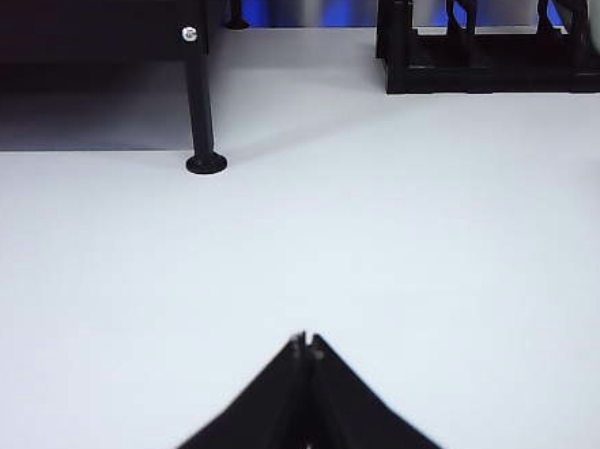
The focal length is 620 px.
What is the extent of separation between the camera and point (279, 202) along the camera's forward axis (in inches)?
15.54

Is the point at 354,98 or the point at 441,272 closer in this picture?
the point at 441,272

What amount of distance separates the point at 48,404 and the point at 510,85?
17.88 inches

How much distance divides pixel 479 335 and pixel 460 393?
0.126 ft

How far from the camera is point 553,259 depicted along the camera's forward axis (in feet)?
1.118

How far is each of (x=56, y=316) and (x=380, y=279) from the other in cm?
16.4

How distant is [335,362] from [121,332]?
0.668 feet

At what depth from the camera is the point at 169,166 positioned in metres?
0.434

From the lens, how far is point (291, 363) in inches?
4.44

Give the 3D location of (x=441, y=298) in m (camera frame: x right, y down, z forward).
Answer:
(0.072, 0.038, 0.313)

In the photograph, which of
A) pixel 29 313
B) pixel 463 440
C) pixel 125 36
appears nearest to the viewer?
pixel 463 440

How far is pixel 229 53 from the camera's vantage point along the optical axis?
639 millimetres

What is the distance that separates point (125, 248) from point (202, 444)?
0.918ft

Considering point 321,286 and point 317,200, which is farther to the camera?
point 317,200

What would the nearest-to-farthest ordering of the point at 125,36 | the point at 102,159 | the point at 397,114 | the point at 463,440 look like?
1. the point at 463,440
2. the point at 125,36
3. the point at 102,159
4. the point at 397,114

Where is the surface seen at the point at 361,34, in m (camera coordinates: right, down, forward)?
(0.069, -0.213, 0.696)

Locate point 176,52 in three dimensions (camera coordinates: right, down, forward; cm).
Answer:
(-7.4, -10.3, 37.2)

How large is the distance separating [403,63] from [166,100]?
20.7 cm

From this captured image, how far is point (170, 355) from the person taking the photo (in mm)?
281

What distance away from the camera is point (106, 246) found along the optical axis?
0.353 metres

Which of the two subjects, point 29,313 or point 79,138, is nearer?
point 29,313

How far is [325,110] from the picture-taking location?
515 mm

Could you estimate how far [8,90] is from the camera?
0.553 m
